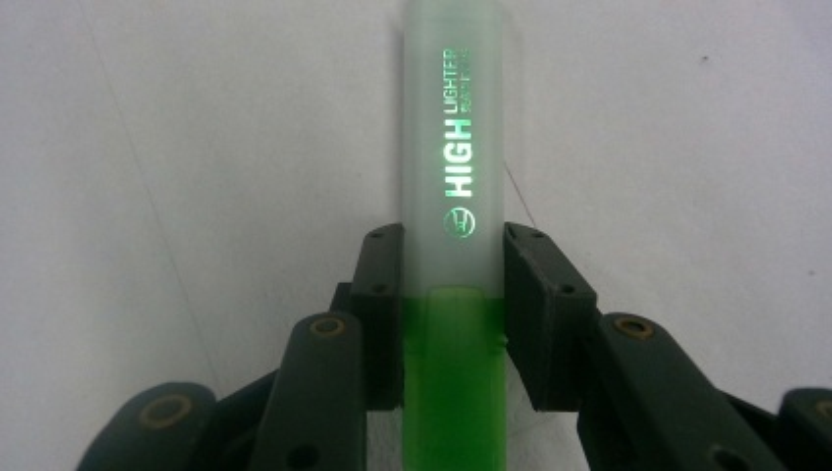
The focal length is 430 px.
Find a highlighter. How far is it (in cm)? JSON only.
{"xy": [452, 165], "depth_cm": 8.4}
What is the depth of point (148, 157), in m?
0.116
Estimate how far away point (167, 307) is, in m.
0.112
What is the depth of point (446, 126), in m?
0.085
